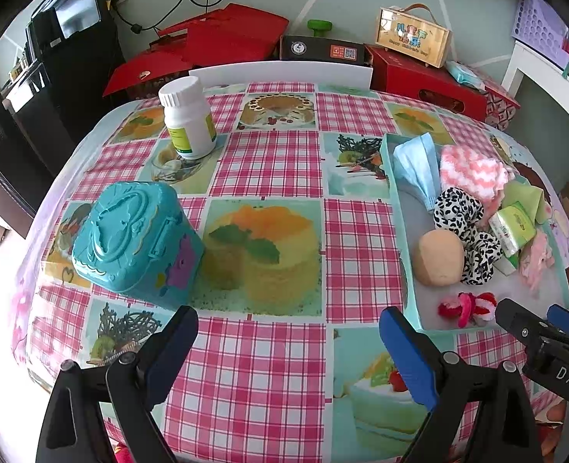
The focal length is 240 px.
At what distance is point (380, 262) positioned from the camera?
20.0 cm

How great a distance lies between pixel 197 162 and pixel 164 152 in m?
0.067

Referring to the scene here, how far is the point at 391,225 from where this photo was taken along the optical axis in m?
0.220

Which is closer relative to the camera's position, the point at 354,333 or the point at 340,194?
the point at 354,333

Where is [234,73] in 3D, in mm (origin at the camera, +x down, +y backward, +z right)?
(-347, -429, -109)

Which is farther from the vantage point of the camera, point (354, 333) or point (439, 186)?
point (439, 186)

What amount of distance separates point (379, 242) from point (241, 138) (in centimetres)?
22.3

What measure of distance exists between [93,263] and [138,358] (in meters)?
0.091

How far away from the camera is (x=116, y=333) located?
0.552 ft

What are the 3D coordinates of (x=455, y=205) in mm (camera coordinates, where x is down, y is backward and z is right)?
(-27, -181, 160)

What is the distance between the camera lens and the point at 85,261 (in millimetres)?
116

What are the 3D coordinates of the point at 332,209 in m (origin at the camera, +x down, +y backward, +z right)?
(-0.022, -0.232, 0.047)

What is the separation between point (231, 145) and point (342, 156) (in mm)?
146

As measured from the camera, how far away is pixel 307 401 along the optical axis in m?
0.140

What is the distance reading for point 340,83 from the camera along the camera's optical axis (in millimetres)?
429

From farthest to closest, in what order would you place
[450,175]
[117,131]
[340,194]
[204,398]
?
[117,131]
[340,194]
[450,175]
[204,398]

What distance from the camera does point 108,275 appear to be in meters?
0.110

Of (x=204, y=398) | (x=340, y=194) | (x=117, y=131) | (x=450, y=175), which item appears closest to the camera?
(x=204, y=398)

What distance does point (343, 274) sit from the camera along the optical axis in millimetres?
197

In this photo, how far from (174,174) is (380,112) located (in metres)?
0.332

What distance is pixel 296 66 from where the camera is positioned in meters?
0.409

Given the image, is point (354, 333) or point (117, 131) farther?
point (117, 131)

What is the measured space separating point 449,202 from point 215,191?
9.50 inches
